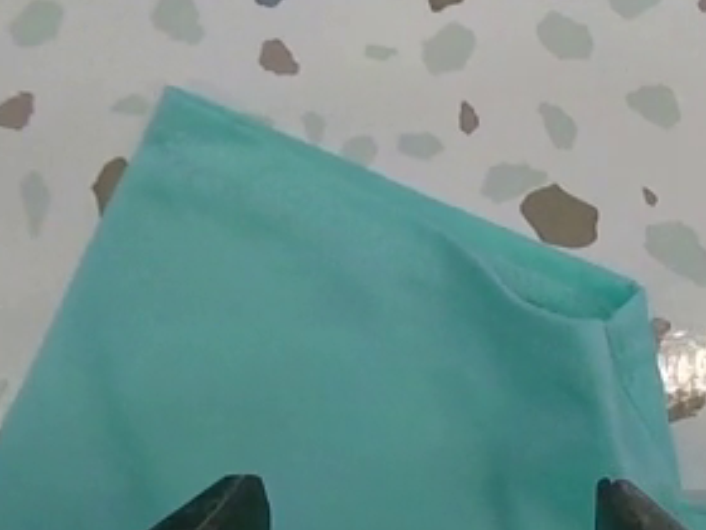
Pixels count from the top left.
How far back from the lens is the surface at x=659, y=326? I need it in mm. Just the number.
252
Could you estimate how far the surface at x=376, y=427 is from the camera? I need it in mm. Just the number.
248
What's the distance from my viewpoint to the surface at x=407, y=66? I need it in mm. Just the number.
264
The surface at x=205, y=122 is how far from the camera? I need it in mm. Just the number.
261
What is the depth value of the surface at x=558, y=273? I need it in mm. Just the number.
254
